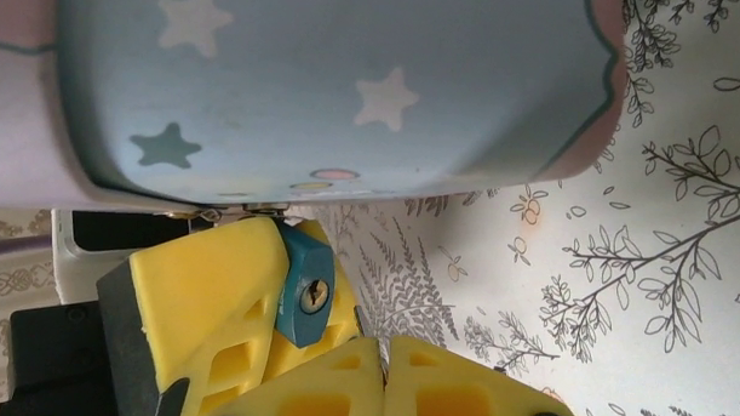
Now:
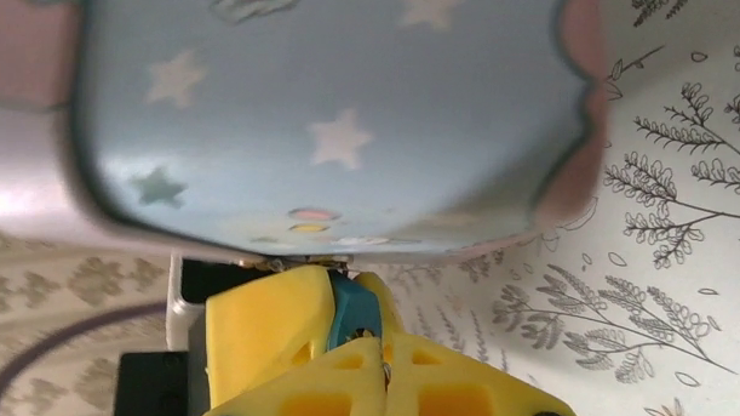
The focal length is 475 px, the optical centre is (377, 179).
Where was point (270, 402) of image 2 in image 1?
on the gripper
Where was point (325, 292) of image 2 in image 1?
moved
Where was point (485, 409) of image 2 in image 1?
on the gripper
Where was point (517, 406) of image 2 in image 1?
on the gripper
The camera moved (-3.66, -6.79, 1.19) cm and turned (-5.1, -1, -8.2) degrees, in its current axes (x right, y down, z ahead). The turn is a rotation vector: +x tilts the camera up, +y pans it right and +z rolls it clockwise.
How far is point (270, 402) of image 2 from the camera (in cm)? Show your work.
In image 1: it moves with the camera, so can't triangulate
Estimated depth ≈ 6.7 cm
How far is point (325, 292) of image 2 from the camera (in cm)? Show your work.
In image 1: it moved, so can't triangulate
Estimated depth ≈ 11.0 cm
